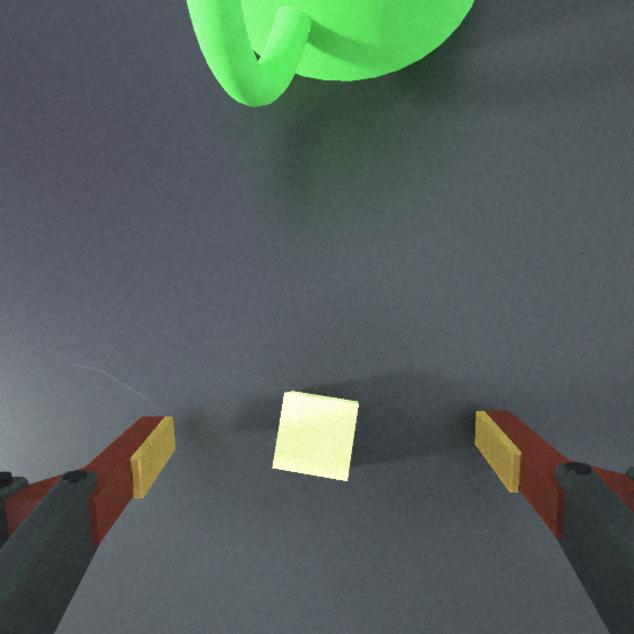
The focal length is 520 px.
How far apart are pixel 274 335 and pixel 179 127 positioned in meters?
0.076

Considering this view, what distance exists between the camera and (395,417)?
155 millimetres

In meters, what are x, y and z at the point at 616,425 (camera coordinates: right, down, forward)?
(0.086, 0.031, 0.151)

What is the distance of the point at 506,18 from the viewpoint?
16.8 cm

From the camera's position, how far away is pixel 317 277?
6.38 inches

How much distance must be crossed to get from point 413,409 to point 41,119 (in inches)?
6.08

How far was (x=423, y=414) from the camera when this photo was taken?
155 millimetres

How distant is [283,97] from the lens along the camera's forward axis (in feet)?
0.558

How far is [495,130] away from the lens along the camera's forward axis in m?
0.164

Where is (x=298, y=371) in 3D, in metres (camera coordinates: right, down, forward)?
(-0.006, 0.017, 0.159)

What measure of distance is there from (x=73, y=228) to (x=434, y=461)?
13.5 cm

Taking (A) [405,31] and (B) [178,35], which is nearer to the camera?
(A) [405,31]

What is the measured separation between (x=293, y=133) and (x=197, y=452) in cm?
10.5

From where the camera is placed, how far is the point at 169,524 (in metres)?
0.156

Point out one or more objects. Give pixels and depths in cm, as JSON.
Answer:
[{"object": "cube", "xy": [316, 435], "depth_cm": 13.7}]

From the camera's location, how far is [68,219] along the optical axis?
170mm

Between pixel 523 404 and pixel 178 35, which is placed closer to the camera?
pixel 523 404
